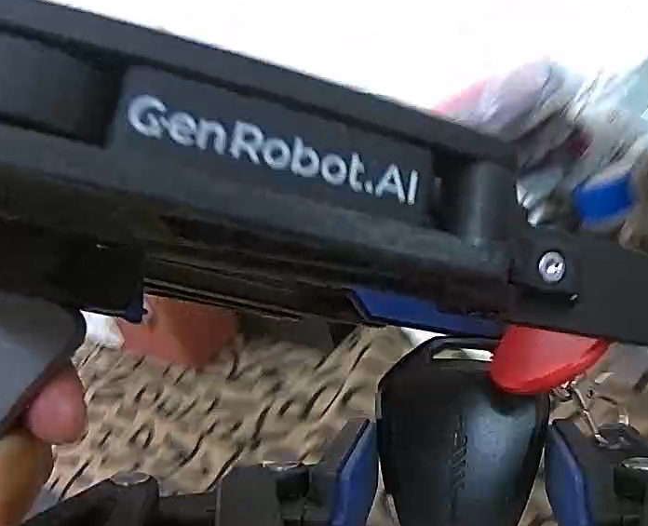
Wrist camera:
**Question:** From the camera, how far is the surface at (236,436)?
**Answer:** I'd estimate 43.6 cm.

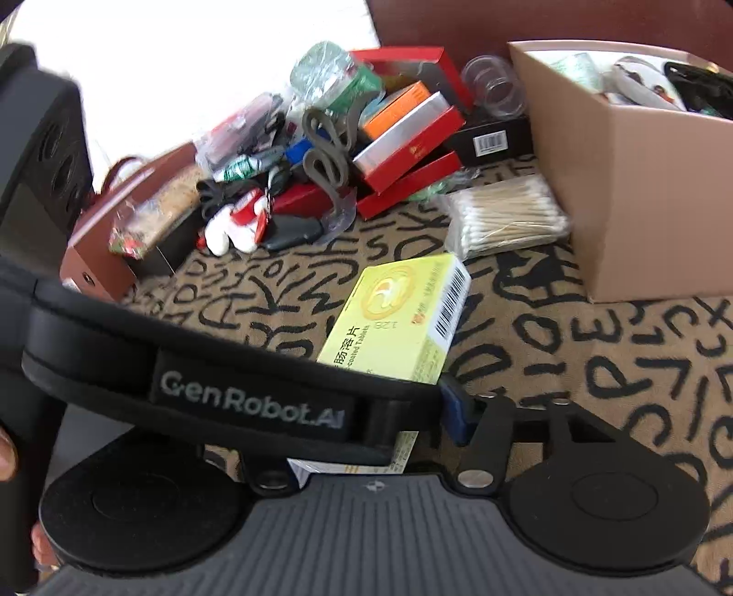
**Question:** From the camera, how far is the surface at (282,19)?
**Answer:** I'd estimate 34.4 cm.

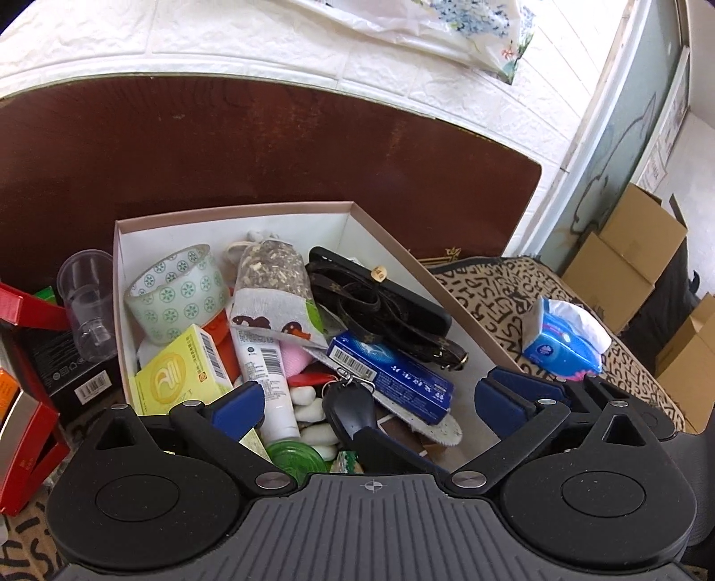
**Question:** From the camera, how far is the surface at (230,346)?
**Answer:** I'd estimate 25.3 cm.

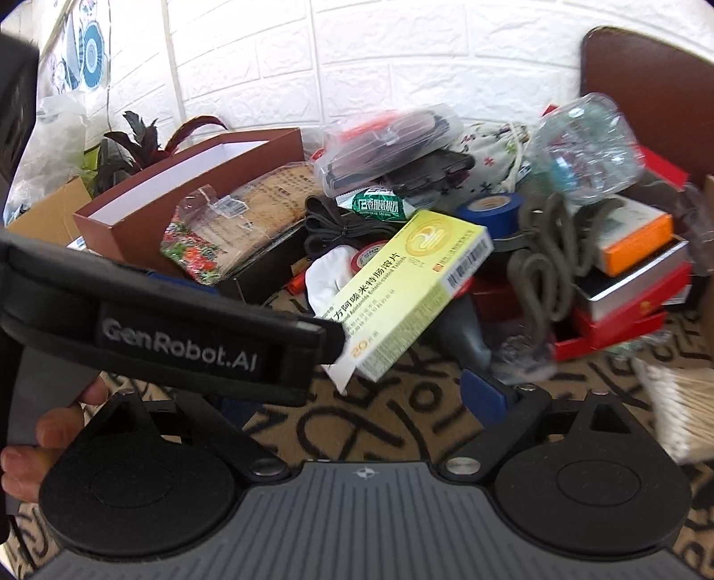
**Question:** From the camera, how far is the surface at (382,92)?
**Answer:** I'd estimate 35.7 cm.

